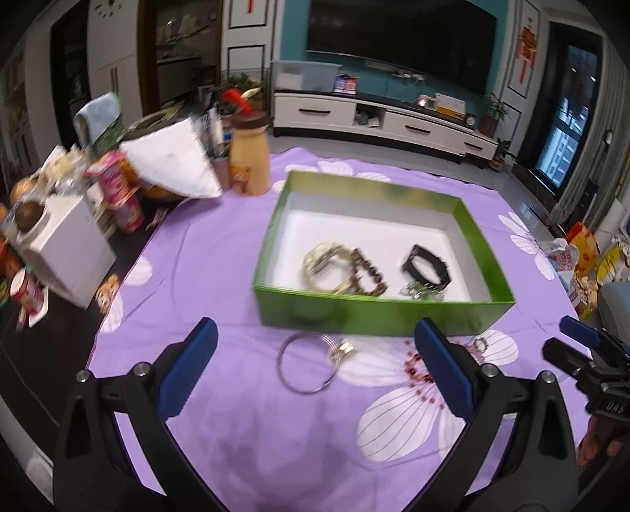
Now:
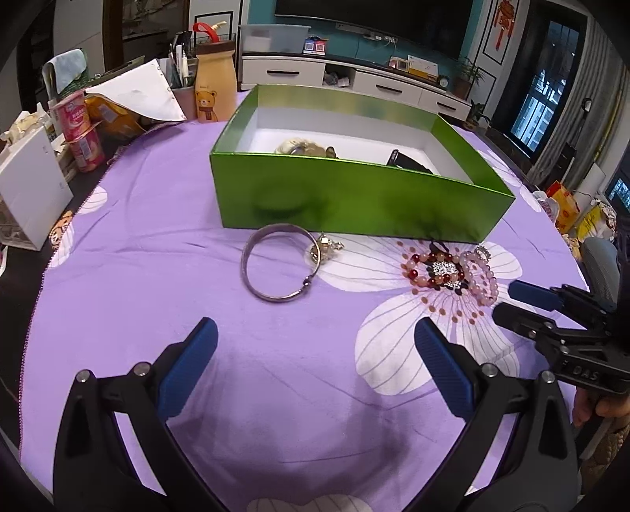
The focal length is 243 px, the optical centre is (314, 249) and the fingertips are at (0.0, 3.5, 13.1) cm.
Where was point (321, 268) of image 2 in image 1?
[339, 368]
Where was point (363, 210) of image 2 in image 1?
[379, 318]
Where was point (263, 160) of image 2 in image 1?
[297, 295]
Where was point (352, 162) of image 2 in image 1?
[372, 292]
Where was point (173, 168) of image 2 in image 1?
[214, 252]
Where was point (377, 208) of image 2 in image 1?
[392, 315]
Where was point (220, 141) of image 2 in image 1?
[260, 268]
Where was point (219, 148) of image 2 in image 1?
[260, 280]
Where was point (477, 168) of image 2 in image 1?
[488, 269]
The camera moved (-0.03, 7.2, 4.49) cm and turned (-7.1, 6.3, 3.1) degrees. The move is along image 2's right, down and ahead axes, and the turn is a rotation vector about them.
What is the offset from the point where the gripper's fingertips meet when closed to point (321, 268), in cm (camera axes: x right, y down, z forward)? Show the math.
Match in image 1: (339, 368)
Lens distortion: too large to triangulate
Estimated depth: about 18.7 cm
Right of the camera = (x - centre x) * depth / focal length = (321 - 314) * 18.7 / 243 = 0.5 cm
Down from the camera = (y - centre y) * depth / focal length = (268 - 249) * 18.7 / 243 = 1.5 cm
From the fingertips = (right, down, depth) - fingertips = (0.5, 1.5, 18.7) - (0.0, 3.5, 13.1) = (0.5, -2.0, 5.6) cm
Between the fingers? no
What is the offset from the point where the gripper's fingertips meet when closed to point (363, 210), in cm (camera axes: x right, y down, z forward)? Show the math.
Match in image 1: (379, 318)
Lens distortion: too large to triangulate
Estimated depth: about 19.0 cm
Right of the camera = (x - centre x) * depth / focal length = (363 - 314) * 19.0 / 243 = 3.8 cm
Down from the camera = (y - centre y) * depth / focal length = (210 - 249) * 19.0 / 243 = -3.0 cm
From the fingertips = (right, down, depth) - fingertips = (3.8, -3.0, 19.0) - (0.0, 3.5, 13.1) = (3.8, -6.5, 5.9) cm
Between the fingers? no
